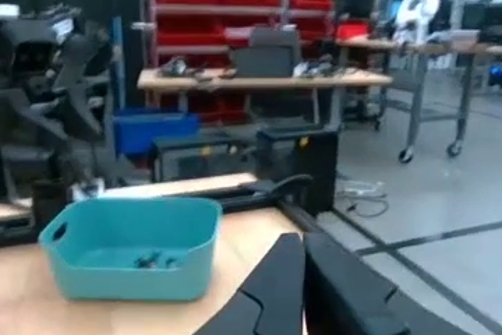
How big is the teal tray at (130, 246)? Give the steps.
Actual size ~ 19.0 cm
Opposite edges: (45, 249), (214, 249)
Apparent size = 214 - 45 = 169 px
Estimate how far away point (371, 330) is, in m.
0.062
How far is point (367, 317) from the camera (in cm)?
6.5
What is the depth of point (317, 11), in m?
4.478
